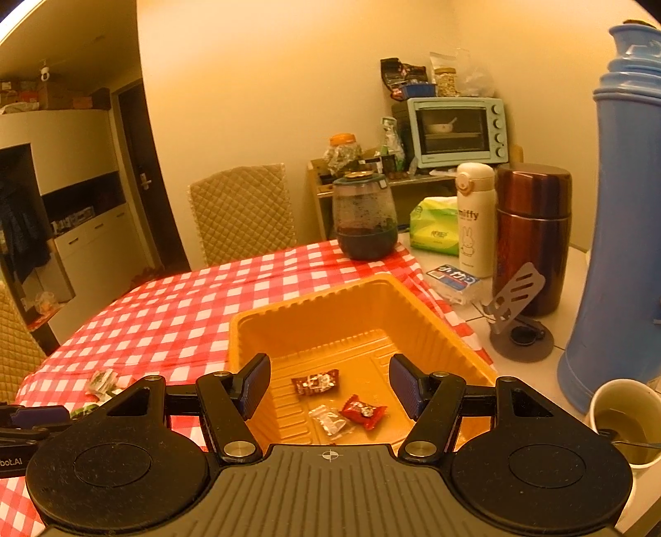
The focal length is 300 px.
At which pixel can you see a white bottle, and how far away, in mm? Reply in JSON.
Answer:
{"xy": [475, 219], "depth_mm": 434}

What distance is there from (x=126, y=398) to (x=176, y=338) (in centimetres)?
45.2

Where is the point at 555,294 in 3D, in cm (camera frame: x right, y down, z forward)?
(31.1, 1.2, 34.3)

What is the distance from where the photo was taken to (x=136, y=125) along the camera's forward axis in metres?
2.476

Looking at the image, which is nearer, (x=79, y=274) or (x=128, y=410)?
(x=128, y=410)

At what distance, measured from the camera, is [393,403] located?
294 millimetres

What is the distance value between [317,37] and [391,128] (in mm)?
601

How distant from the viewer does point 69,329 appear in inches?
66.95

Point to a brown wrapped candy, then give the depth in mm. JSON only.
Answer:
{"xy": [316, 382], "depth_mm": 318}

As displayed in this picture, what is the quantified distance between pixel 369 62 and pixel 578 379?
1.513 m

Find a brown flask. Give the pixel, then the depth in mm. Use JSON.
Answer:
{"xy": [533, 236], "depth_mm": 319}

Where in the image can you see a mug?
(620, 417)

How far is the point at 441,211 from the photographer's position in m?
0.573

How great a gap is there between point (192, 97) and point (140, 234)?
2.169m

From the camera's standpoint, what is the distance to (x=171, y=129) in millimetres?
1247

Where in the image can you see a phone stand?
(517, 318)

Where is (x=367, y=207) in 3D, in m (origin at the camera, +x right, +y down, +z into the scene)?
(0.069, -0.145, 0.557)

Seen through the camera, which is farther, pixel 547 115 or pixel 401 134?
pixel 401 134

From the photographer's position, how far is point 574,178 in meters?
0.772

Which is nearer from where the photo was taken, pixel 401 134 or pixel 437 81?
pixel 437 81

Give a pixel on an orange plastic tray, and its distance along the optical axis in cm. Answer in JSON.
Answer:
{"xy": [413, 302], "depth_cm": 33.6}

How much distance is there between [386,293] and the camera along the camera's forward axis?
38.8 centimetres

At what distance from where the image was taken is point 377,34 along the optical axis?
1.122 metres
